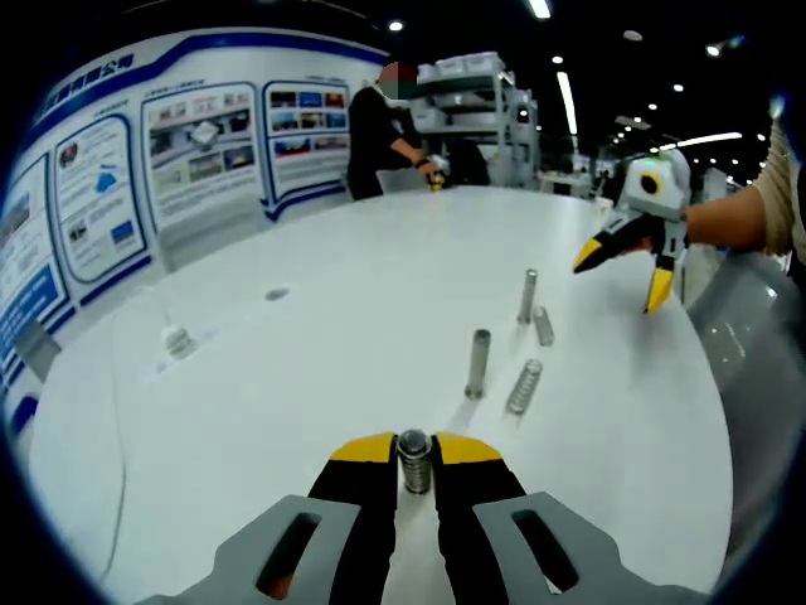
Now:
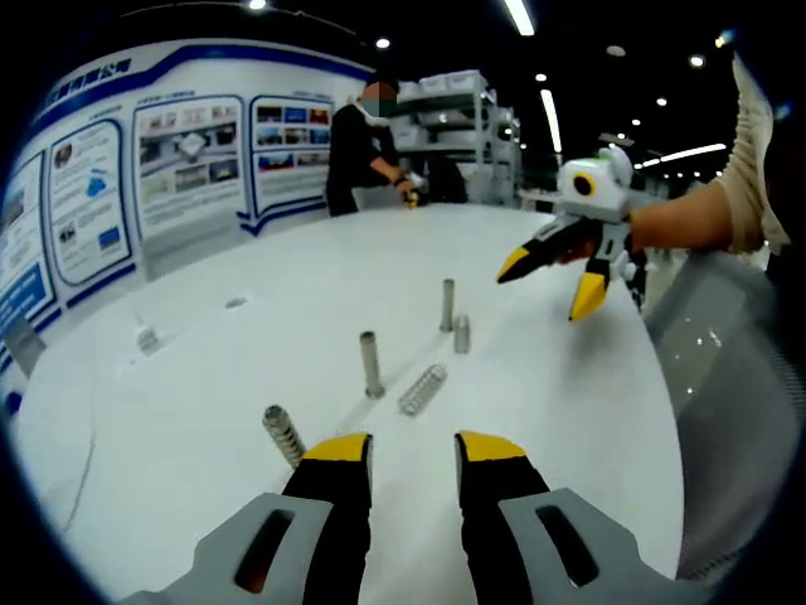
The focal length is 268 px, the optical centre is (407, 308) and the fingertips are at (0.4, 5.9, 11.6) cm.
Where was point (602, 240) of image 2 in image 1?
[665, 237]
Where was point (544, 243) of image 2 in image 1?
[613, 236]
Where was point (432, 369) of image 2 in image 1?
[529, 365]
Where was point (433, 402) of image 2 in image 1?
[533, 399]
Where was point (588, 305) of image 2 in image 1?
[659, 299]
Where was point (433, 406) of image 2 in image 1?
[535, 403]
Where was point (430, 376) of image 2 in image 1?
[528, 372]
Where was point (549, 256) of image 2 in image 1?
[616, 249]
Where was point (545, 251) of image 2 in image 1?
[614, 244]
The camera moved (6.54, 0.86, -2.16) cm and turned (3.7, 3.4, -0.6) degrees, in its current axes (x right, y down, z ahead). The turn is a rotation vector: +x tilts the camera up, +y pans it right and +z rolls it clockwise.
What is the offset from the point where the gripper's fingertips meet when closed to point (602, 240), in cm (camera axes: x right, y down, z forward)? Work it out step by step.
Same point in image 1: (665, 237)
Lens distortion: too large to triangulate
Depth by eye ≈ 22.4 cm
Right of the camera ≈ 20.8 cm
Down from the camera ≈ -7.3 cm
Offset = (right, down, depth) − fingertips = (20.8, -7.3, 22.4) − (0.4, 5.9, 11.6) = (20.4, -13.2, 10.8) cm
Would closing now pinch that exact spot? no
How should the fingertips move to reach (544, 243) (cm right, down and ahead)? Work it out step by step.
Same point in image 1: (613, 236)
Lens distortion: too large to triangulate
Depth by eye ≈ 26.3 cm
Right of the camera ≈ 15.2 cm
Down from the camera ≈ -7.1 cm
Offset = (right, down, depth) − fingertips = (15.2, -7.1, 26.3) − (0.4, 5.9, 11.6) = (14.8, -13.0, 14.7) cm
Would closing now pinch that exact spot? no
